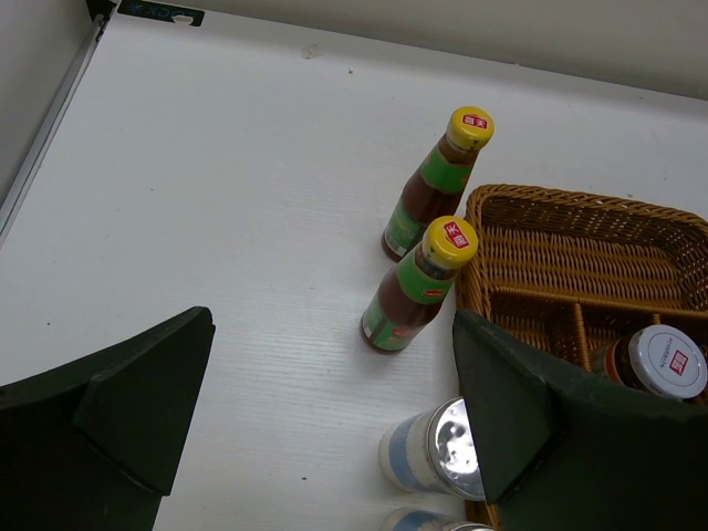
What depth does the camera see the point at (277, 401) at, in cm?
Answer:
39 centimetres
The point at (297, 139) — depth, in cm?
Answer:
52 centimetres
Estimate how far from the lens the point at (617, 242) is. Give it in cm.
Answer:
52 centimetres
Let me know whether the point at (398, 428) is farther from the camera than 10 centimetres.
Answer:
yep
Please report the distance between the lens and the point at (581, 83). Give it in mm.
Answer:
648 millimetres
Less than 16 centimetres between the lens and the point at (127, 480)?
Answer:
yep
